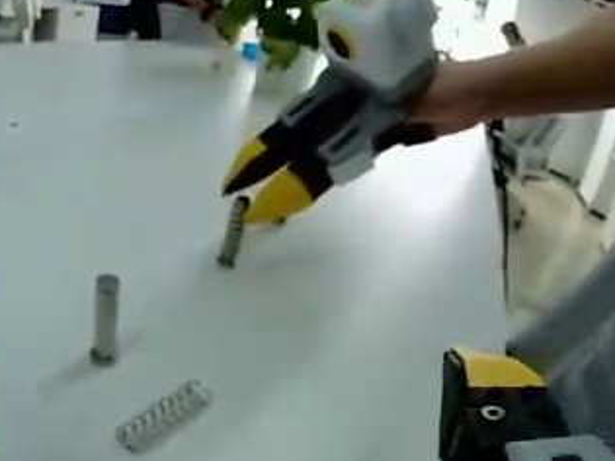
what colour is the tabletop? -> it's white.
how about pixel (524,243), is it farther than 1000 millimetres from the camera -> Yes.
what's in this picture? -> a hand is using a gripper with black and yellow fingers at a pin with a spring on it, on a white table with another pin and a loose spring.
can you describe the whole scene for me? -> a white table has a bare metal pin standing on it, a loose spring lying in front, and a pin with a spring around it by the tips of a hand-held gripper. an arm reaches in from the right to hold that gripper, and part of another black and yellow device shows at the bottom right. there are green leaves at the top and a blurry room behind.
